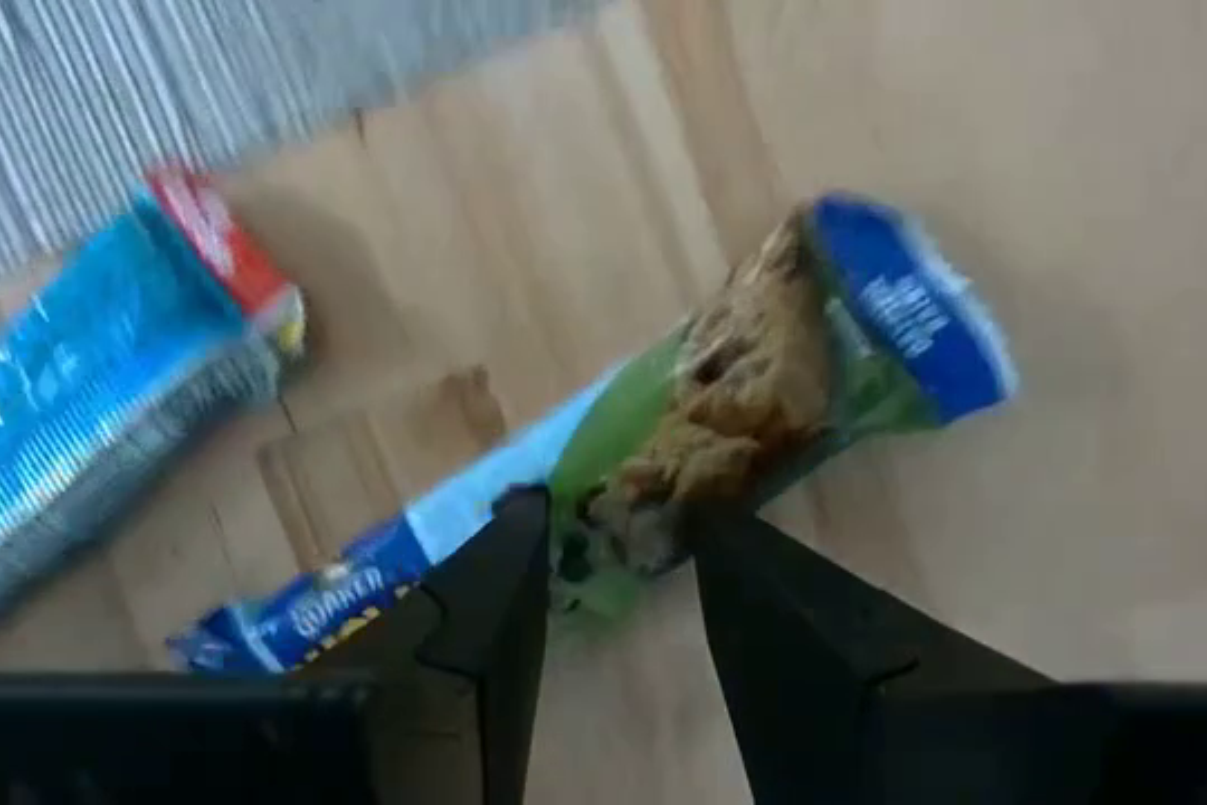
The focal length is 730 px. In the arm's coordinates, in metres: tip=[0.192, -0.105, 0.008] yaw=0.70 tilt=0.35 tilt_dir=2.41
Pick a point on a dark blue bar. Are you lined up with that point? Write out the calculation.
Dark blue bar: pixel (307, 616)
Where the gripper would land: (634, 536)
Gap right in the picture: about -0.049 m
Gap up in the picture: about -0.012 m
Picture right, in the arm's axes = (cos(yaw), sin(yaw)) = (cos(0.70), sin(0.70)) = (0.765, 0.644)
Picture up, in the arm's axes = (-sin(yaw), cos(yaw)) = (-0.644, 0.765)
Move = gap right * picture right + gap up * picture up = -0.049 * (0.765, 0.644) + (-0.012) * (-0.644, 0.765) = (-0.030, -0.041) m
Goal = tip + move = (0.192, -0.105) + (-0.030, -0.041) = (0.162, -0.146) m
Distance to move = sqrt((-0.030)^2 + (-0.041)^2) = 0.051 m
Lined up (within 0.02 m)? 0.051 >= 0.02, so no
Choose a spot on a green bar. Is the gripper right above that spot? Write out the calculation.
Green bar: pixel (787, 381)
Where the gripper would land: (634, 536)
Gap right in the picture: about 0.022 m
Gap up in the picture: about 0.022 m
Picture right, in the arm's axes = (cos(yaw), sin(yaw)) = (cos(0.70), sin(0.70)) = (0.765, 0.644)
Picture up, in the arm's axes = (-sin(yaw), cos(yaw)) = (-0.644, 0.765)
Move = gap right * picture right + gap up * picture up = 0.022 * (0.765, 0.644) + 0.022 * (-0.644, 0.765) = (0.003, 0.031) m
Goal = tip + move = (0.192, -0.105) + (0.003, 0.031) = (0.195, -0.074) m
Distance to move = sqrt(0.003^2 + 0.031^2) = 0.031 m
Lined up (within 0.02 m)? 0.031 >= 0.02, so no
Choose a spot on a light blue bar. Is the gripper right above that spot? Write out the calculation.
Light blue bar: pixel (50, 439)
Where the gripper would land: (634, 536)
Gap right in the picture: about -0.084 m
Gap up in the picture: about 0.015 m
Picture right, in the arm's axes = (cos(yaw), sin(yaw)) = (cos(0.70), sin(0.70)) = (0.765, 0.644)
Picture up, in the arm's axes = (-sin(yaw), cos(yaw)) = (-0.644, 0.765)
Move = gap right * picture right + gap up * picture up = -0.084 * (0.765, 0.644) + 0.015 * (-0.644, 0.765) = (-0.074, -0.043) m
Goal = tip + move = (0.192, -0.105) + (-0.074, -0.043) = (0.118, -0.148) m
Distance to move = sqrt((-0.074)^2 + (-0.043)^2) = 0.086 m
Lined up (within 0.02 m)? 0.086 >= 0.02, so no
